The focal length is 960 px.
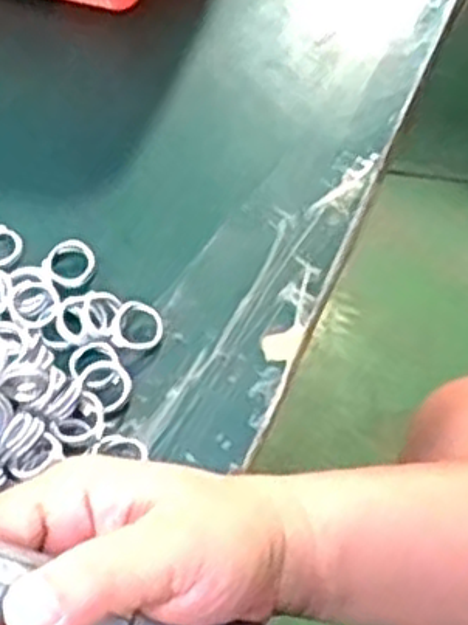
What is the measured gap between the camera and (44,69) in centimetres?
48.7

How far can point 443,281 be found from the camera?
127.1 centimetres

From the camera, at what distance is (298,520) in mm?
322

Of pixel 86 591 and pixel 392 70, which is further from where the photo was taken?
pixel 392 70

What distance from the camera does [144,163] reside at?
462mm

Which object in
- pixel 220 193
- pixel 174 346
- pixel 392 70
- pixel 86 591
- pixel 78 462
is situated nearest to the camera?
pixel 86 591

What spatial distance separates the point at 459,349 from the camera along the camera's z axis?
4.199 ft

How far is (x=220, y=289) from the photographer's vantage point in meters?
0.421

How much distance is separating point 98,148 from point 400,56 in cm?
16.5

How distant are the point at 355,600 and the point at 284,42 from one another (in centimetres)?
30.7

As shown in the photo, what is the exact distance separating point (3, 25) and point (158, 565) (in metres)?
0.336

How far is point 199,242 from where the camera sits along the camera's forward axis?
0.437 meters

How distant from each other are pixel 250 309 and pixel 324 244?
0.162ft

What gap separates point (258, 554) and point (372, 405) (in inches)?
38.22

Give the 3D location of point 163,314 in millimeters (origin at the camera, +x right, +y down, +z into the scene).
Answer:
(-31, 1, 413)

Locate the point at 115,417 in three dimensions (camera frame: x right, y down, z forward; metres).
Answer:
(-0.048, 0.043, 0.386)

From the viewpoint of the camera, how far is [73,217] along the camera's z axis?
1.442 ft

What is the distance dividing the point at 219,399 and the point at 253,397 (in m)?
0.014

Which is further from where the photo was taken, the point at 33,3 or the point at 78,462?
the point at 33,3

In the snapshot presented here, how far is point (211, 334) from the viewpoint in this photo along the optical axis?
40.7cm

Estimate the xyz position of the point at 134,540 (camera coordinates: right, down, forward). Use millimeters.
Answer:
(-30, 67, 281)

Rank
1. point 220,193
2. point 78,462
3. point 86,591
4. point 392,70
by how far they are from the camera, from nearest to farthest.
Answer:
point 86,591 < point 78,462 < point 220,193 < point 392,70

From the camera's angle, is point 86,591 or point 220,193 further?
point 220,193
